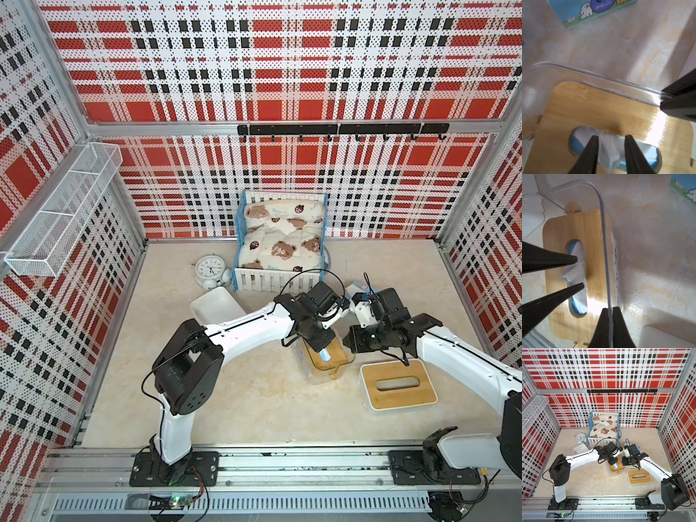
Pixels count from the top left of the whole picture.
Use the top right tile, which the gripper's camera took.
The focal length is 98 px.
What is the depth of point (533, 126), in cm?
10.0
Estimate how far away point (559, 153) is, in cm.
9.5
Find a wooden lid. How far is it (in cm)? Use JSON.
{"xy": [598, 108], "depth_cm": 10.1}
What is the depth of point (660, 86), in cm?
17.7
